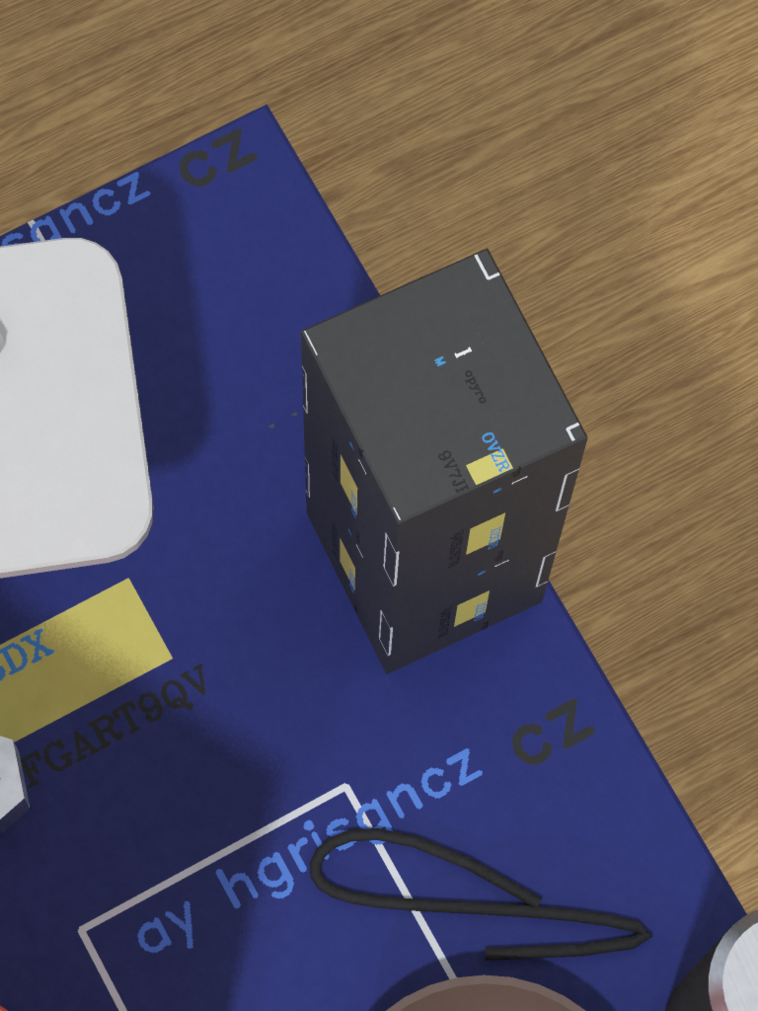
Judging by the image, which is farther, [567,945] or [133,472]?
[567,945]

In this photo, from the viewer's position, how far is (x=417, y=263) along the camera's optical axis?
2090 mm

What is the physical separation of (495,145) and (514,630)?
44.57 inches

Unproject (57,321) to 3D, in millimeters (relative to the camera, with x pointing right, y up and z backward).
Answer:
(-109, 63, -928)

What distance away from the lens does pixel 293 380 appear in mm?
1065

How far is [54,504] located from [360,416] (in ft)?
0.393

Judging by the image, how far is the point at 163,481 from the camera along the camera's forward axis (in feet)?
3.452

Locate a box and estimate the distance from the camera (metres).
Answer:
(436, 458), 0.849 metres

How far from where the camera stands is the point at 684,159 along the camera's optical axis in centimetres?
211.9

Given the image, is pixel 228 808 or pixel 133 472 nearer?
pixel 133 472

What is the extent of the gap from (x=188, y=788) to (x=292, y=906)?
0.059 metres

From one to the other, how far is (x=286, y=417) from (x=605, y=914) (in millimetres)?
227

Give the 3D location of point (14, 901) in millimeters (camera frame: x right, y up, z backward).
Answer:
(-134, -145, -1003)

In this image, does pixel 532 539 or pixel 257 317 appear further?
pixel 257 317

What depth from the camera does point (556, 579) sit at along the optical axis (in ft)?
6.619

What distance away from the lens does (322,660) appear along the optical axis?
1.032 m

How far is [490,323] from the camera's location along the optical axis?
86.2 cm

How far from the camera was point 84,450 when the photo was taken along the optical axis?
0.915m
